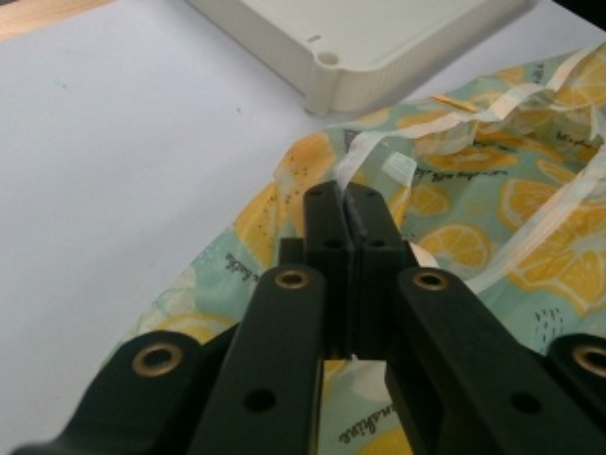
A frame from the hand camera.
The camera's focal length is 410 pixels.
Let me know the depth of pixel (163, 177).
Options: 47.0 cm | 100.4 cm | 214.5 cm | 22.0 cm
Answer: 22.0 cm
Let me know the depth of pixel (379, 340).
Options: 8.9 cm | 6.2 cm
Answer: 8.9 cm
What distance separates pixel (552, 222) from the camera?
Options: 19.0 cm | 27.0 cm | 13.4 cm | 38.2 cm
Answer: 13.4 cm
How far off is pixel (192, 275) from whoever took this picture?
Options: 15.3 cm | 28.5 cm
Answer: 15.3 cm
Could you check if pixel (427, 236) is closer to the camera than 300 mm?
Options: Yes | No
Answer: Yes
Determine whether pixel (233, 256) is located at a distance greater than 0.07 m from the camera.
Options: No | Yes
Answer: Yes
